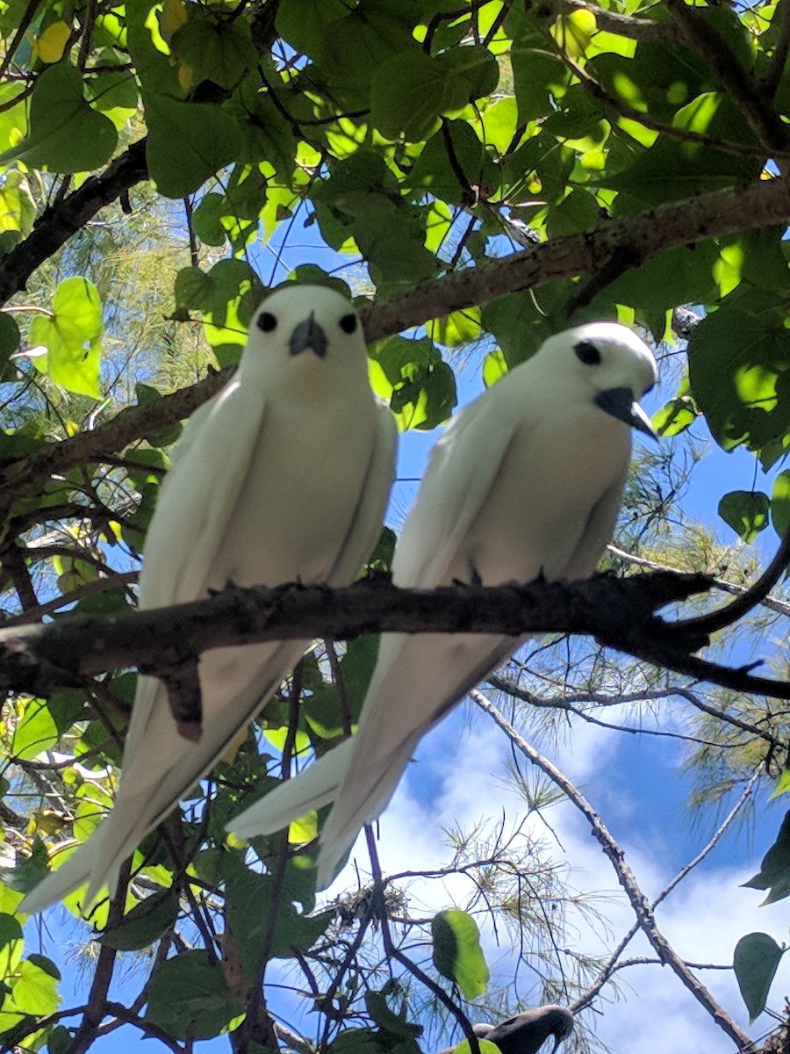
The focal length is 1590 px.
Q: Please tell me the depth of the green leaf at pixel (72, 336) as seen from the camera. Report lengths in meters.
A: 0.843 m
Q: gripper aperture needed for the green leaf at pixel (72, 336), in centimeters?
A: 3.9 cm
